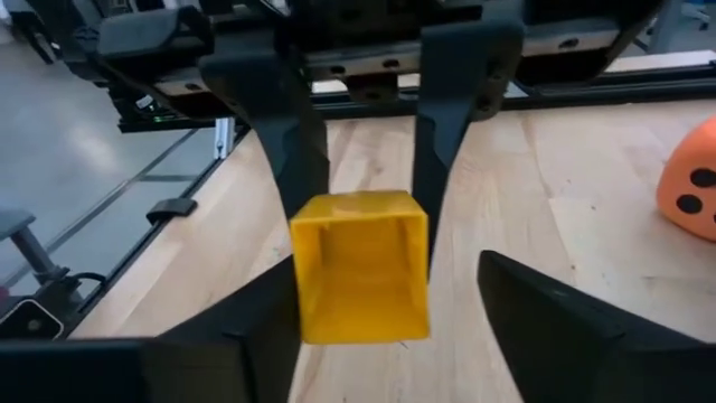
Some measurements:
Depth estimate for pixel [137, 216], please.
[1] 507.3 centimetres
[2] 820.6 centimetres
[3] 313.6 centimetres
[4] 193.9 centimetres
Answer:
4
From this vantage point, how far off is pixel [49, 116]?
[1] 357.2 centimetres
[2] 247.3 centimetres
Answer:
1
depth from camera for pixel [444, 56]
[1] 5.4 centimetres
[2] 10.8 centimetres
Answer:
2
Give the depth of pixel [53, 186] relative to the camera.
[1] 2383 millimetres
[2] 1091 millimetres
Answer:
1
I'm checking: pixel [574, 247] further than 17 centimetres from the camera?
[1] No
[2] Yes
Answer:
2
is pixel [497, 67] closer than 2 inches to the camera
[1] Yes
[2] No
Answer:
2
